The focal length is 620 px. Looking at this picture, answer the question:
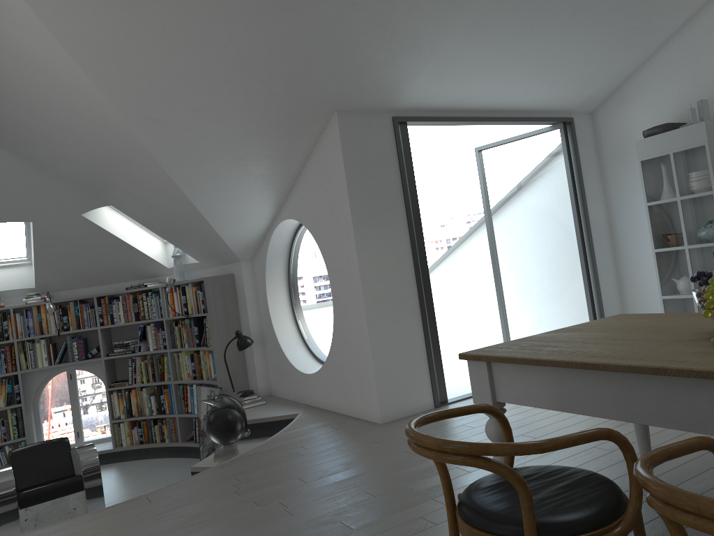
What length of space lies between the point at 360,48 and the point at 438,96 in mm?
1087

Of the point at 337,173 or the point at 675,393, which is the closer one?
the point at 675,393

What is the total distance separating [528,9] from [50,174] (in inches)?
184

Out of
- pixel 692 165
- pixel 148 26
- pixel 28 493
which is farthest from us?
pixel 692 165

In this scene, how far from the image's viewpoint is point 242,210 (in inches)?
225

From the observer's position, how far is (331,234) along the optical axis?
5.11 m

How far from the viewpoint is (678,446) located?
135 cm

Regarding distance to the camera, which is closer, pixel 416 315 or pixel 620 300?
pixel 416 315

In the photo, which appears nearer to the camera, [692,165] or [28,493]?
[28,493]

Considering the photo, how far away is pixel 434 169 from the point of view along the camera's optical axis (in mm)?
20807

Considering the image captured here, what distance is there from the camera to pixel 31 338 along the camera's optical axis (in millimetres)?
7386

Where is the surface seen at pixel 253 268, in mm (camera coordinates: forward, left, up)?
(6735, 1128, -206)

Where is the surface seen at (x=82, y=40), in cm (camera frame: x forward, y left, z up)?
(346, 154, 117)

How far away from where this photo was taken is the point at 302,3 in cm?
376

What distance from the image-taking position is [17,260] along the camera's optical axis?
7542mm

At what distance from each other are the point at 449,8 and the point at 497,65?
38.0 inches

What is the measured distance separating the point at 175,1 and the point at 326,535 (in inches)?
114

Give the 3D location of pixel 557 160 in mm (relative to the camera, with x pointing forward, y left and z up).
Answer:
(26391, -8560, 3778)

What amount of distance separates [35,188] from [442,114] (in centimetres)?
420

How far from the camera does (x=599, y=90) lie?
19.6 feet

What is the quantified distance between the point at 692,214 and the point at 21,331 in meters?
23.9

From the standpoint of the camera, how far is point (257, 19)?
12.3ft

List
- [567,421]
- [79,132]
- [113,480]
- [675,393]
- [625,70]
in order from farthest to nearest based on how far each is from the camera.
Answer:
1. [113,480]
2. [625,70]
3. [79,132]
4. [567,421]
5. [675,393]
